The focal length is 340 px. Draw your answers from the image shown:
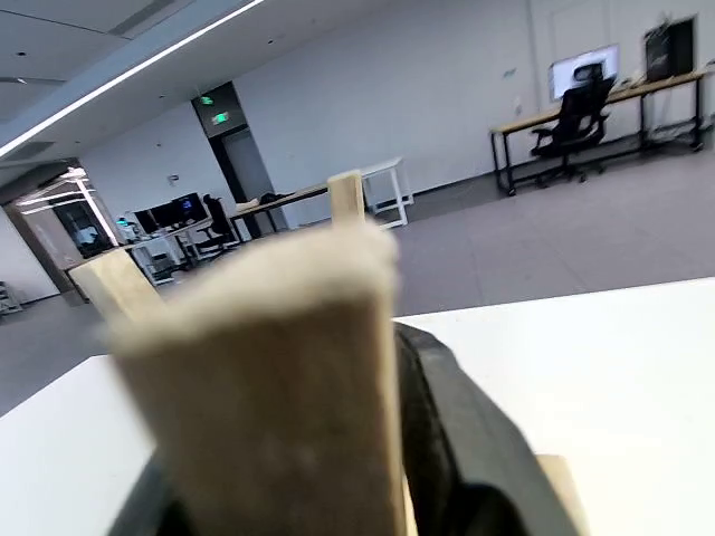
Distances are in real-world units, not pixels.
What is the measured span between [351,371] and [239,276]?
0.03 meters

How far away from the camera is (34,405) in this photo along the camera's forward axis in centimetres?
61.6

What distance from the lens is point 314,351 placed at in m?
0.05

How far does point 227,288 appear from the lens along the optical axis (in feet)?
0.20

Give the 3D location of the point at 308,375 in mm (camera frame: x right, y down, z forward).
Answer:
(-7, 13, 52)

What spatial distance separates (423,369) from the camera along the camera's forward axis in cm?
6.6

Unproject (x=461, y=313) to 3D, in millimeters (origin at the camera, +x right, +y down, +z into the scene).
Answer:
(147, 27, 459)

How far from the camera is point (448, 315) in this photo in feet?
1.52

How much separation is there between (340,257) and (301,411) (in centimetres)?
2.7

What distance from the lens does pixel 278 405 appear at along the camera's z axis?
2.10 inches

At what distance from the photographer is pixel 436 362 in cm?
6.8

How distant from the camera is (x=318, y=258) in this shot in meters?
0.06

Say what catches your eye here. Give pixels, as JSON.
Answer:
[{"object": "green sign", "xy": [210, 101]}, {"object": "monitor", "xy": [566, 74]}, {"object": "long ceiling light strip", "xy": [135, 69]}]
